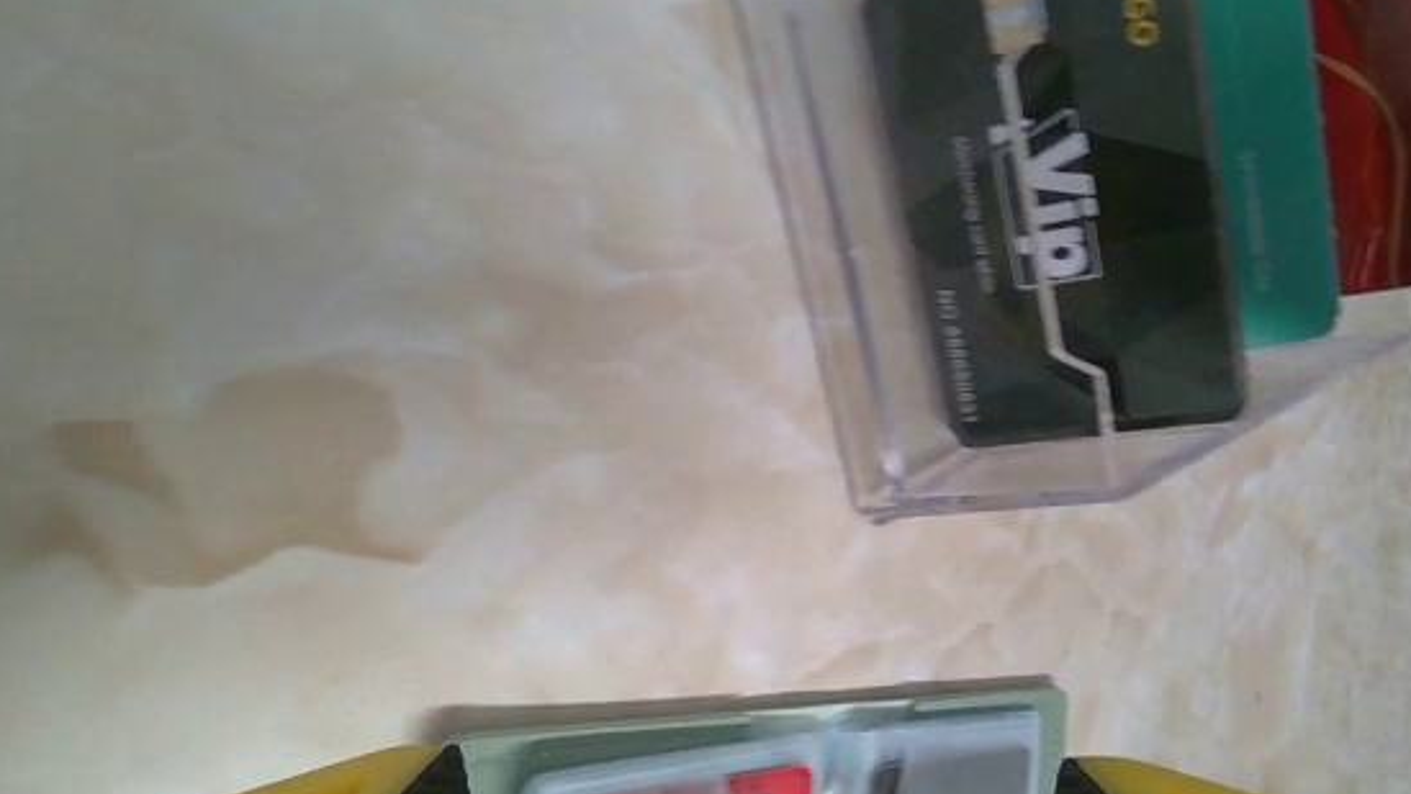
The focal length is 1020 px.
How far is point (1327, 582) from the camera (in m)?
0.358
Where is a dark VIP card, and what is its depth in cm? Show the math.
Position in the image: (1083, 199)
Edges: (901, 198), (1209, 156)
Size in pixels = √((1209 − 901)² + (198 − 156)²) = 311 px
Actual size ≈ 5.4 cm
Distance = focal length × actual size ÷ size in pixels = 1020 × 5.4 ÷ 311 = 17.7 cm
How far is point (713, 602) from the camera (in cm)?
17.4
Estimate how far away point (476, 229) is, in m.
0.144
